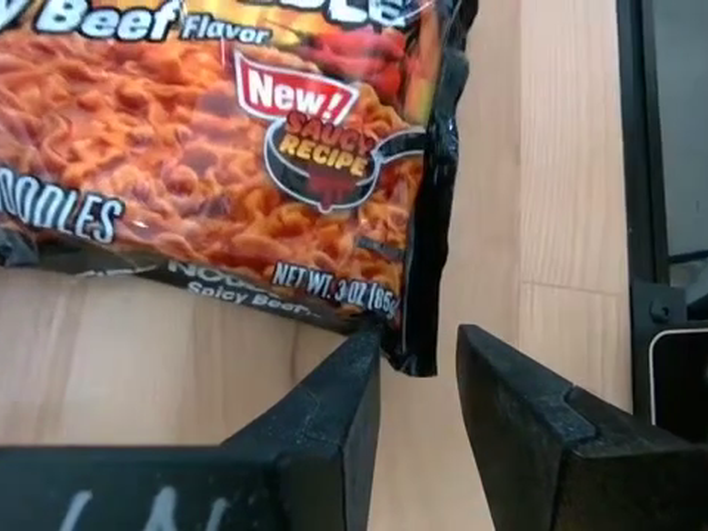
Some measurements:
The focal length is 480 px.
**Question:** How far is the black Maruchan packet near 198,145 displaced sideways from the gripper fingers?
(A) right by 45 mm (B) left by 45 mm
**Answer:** B

